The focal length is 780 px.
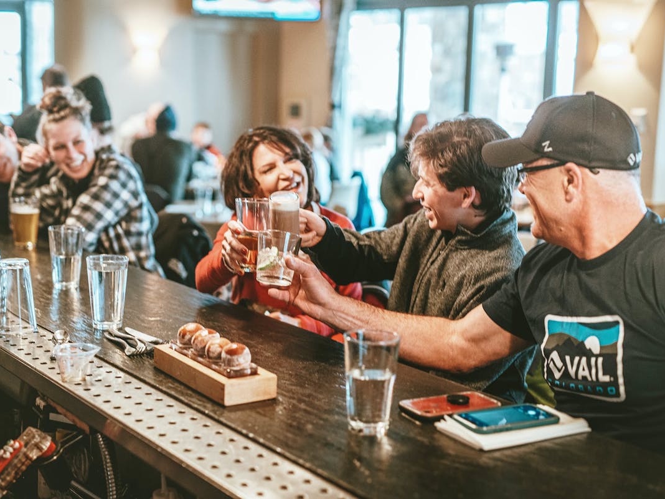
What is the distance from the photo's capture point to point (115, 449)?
164 centimetres

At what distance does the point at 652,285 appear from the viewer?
1.48 metres

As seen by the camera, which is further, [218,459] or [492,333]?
[492,333]

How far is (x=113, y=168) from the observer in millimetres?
3093

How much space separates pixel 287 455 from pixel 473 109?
28.3 ft

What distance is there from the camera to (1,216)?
3.66 metres

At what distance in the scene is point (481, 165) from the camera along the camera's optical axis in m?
1.97

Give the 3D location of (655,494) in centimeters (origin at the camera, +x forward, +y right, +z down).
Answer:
(104, 43, 33)

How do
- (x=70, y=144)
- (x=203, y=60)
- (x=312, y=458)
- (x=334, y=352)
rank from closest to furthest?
1. (x=312, y=458)
2. (x=334, y=352)
3. (x=70, y=144)
4. (x=203, y=60)

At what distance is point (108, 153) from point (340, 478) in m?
2.41

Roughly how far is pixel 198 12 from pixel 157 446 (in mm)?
9498

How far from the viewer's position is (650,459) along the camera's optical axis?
1170 mm

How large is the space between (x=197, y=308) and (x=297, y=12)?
8624 mm

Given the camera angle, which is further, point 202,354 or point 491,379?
point 491,379

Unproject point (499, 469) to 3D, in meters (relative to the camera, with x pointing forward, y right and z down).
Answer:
(1.12, 0.24, 0.32)

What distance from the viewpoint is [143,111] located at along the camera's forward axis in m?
9.90

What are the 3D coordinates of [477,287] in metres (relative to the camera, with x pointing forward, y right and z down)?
(1.92, 0.36, 0.09)

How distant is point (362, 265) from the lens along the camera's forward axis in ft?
7.55

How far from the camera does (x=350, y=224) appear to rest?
2.56 meters

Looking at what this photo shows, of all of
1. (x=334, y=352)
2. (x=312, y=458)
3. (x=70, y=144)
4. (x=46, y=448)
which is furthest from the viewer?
(x=70, y=144)

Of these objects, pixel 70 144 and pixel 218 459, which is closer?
pixel 218 459

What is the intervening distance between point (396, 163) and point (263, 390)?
4.98 m

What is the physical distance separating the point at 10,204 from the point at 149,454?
2319 mm
